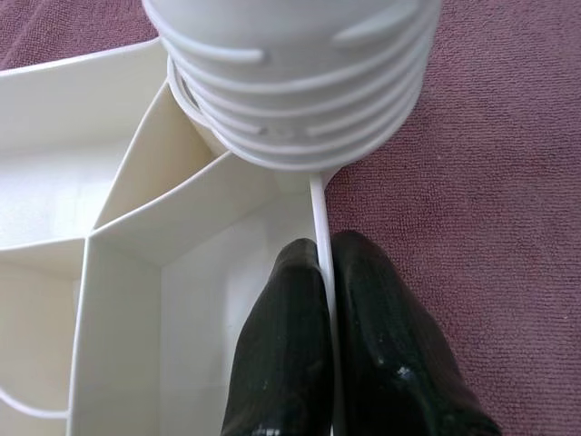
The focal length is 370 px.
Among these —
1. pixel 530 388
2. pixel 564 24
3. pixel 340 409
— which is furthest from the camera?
pixel 564 24

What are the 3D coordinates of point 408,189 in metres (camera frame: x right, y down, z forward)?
(0.045, -0.011, 0.144)

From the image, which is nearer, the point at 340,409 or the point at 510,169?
the point at 340,409

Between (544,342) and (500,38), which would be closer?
(544,342)

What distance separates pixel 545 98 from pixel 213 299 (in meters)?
0.155

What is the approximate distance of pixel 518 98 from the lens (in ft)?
0.497

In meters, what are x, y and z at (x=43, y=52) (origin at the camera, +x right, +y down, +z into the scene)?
(-0.155, -0.102, 0.227)

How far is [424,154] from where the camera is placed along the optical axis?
5.86 inches

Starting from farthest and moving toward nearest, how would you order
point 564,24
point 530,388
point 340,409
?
point 564,24 > point 530,388 > point 340,409

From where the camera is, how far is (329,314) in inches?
2.75

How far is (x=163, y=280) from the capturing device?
150mm

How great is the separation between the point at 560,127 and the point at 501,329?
83mm

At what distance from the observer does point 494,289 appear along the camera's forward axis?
0.127 metres

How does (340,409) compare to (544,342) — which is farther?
(544,342)

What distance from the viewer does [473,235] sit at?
13.5cm

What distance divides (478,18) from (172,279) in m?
0.180

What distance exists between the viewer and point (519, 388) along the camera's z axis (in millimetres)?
115

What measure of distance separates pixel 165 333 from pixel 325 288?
96 millimetres

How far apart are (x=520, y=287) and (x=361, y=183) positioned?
6.7 centimetres

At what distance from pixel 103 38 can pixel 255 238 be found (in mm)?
167

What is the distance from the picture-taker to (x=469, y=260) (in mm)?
132

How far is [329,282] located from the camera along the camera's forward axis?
75 millimetres

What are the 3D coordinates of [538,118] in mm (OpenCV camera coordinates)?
(98, -40, 147)
